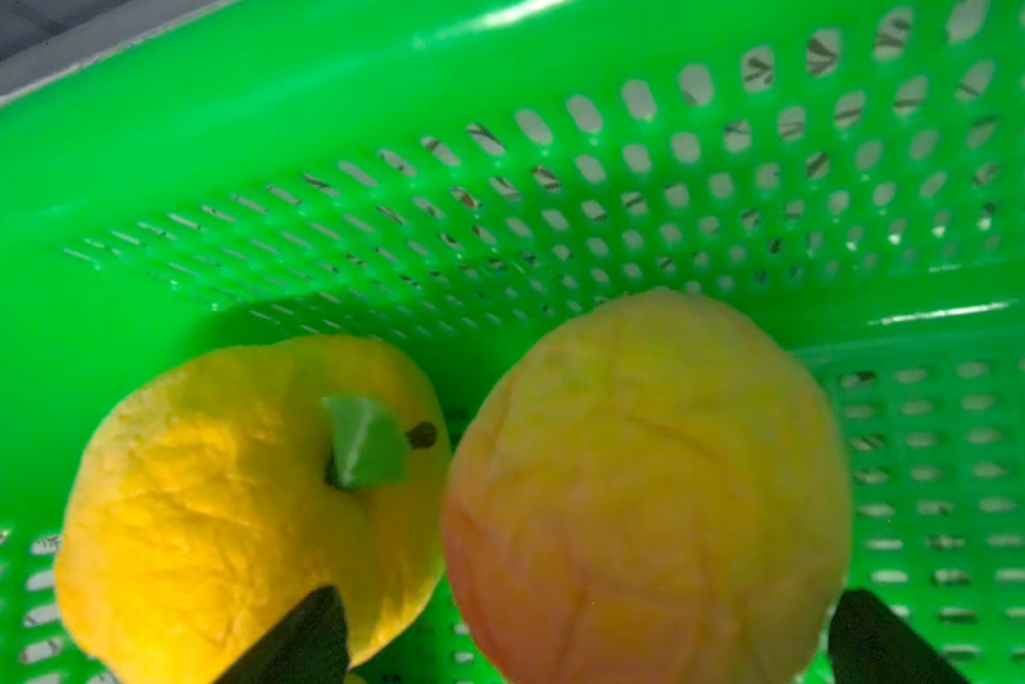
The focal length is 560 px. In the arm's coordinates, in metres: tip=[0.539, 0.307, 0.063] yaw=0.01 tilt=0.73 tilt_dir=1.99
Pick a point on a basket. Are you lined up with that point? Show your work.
Basket: at (971, 88)
Spot straight below the gripper: (600, 620)
Offset right in the picture ≈ 0.058 m
Offset up in the picture ≈ 0.071 m
Picture right, in the arm's axes = (cos(yaw), sin(yaw)) = (cos(0.01), sin(0.01)) = (1.000, 0.010)
Picture up, in the arm's axes = (-sin(yaw), cos(yaw)) = (-0.010, 1.000)
Move = offset right · picture right + offset up · picture up = 0.058 · (1.000, 0.010) + 0.071 · (-0.010, 1.000) = (0.057, 0.072) m
Goal = tip + move = (0.539, 0.307) + (0.057, 0.072) = (0.596, 0.379) m
Distance to move = √(0.057² + 0.072²) = 0.092 m
Lined up (within 0.02 m)? 0.092 ≥ 0.02, so no
